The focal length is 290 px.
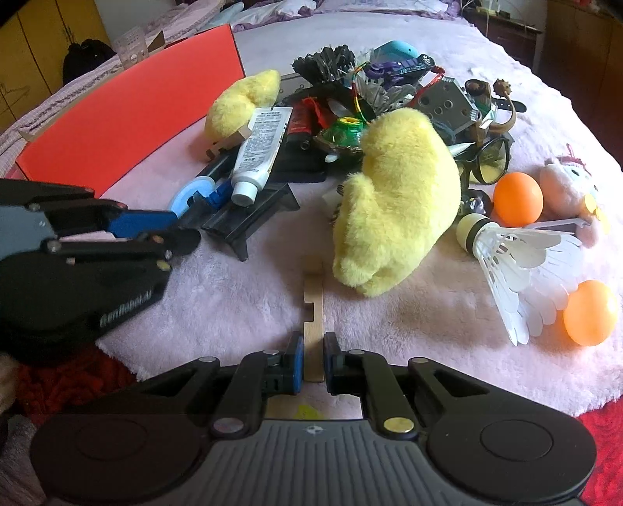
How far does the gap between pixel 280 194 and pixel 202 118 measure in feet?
0.829

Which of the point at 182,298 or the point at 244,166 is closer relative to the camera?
the point at 182,298

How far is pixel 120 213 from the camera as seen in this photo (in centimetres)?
13.9

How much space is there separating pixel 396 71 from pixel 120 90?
0.989 ft

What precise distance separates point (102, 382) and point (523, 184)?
323 millimetres

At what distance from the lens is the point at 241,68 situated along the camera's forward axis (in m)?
0.340

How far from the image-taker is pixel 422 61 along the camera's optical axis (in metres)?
0.183

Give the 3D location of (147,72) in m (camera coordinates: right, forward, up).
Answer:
(-0.203, 0.244, 0.240)

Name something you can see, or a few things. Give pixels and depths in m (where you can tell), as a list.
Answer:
- pink plush [569,187]
- orange-red flat box [129,113]: 0.258 m
- big yellow plush [397,202]: 0.131 m
- thin notched wooden strip [317,304]: 0.162 m
- shuttlecock [518,265]: 0.110 m
- pink fleece blanket [241,304]: 0.175 m

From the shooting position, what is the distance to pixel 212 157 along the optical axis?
0.264 meters

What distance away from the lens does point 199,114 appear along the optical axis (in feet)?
1.107

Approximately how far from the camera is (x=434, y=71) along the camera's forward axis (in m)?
0.188

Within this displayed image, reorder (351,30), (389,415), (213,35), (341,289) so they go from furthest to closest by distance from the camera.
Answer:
1. (351,30)
2. (213,35)
3. (341,289)
4. (389,415)

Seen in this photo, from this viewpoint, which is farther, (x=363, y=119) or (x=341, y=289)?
(x=363, y=119)

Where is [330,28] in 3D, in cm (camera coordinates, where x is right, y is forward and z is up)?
(4.8, 68.4, 77.4)

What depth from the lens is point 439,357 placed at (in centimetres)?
13.9

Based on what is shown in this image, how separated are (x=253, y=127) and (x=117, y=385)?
237mm

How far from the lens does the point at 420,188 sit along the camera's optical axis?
13.1cm
